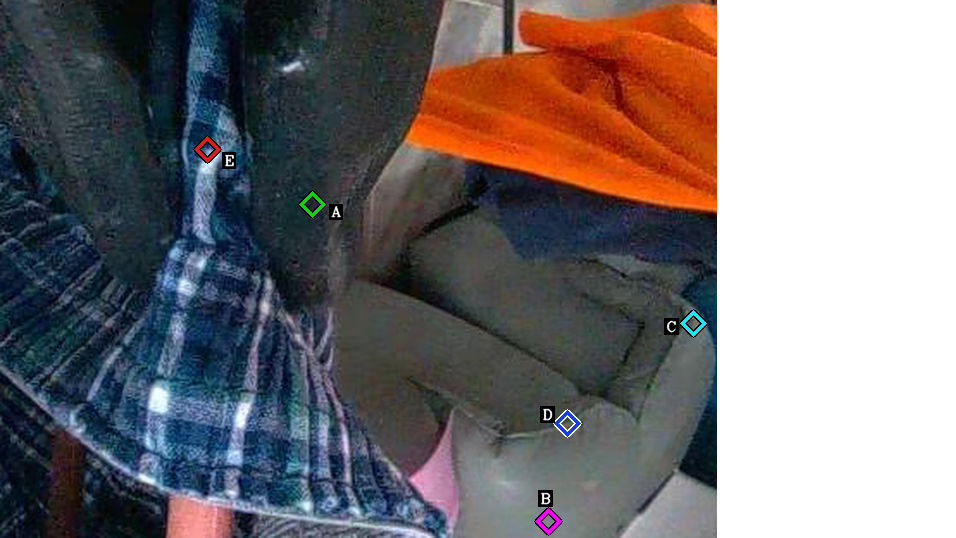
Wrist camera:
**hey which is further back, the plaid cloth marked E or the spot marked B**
The spot marked B

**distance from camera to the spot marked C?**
100.7 cm

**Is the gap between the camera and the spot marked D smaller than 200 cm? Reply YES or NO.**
YES

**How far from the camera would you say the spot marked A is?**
6.5 cm

